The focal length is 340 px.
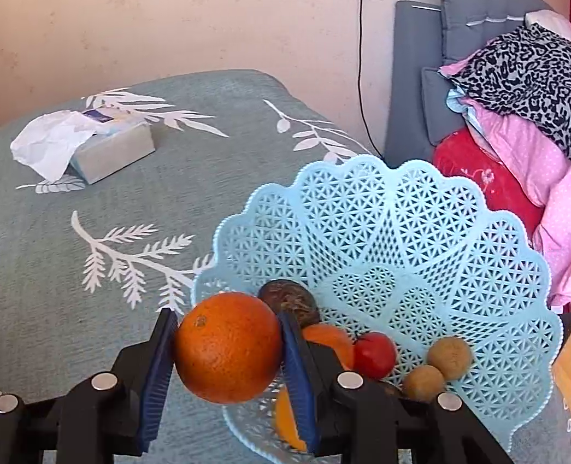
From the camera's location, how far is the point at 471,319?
7.79 inches

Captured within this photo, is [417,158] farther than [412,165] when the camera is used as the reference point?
Yes

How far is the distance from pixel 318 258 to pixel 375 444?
0.185m

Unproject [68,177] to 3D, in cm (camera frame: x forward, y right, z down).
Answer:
(33.3, -25.2, -6.6)

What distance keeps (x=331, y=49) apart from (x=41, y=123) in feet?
3.873

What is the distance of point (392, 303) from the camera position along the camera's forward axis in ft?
0.718

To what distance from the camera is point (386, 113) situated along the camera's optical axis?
1.509 metres

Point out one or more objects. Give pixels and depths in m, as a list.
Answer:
- round orange (228, 346): 0.095 m
- dark fruit (291, 300): 0.193 m
- light blue basket (419, 226): 0.240 m
- tabletop (37, 259): 0.240 m
- small red fruit (374, 354): 0.172 m

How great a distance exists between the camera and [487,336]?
0.182m

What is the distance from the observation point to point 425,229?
238 millimetres

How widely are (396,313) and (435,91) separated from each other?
4.317 ft

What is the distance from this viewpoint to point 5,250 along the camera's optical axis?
0.244 m

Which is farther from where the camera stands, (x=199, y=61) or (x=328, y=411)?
(x=199, y=61)

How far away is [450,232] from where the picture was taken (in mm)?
228

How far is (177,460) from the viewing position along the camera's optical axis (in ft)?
0.474

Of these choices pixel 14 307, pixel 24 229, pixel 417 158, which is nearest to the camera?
pixel 14 307

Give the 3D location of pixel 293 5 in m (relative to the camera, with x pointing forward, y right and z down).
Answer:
(1.025, 0.065, -0.816)

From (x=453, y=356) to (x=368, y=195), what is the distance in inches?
5.16
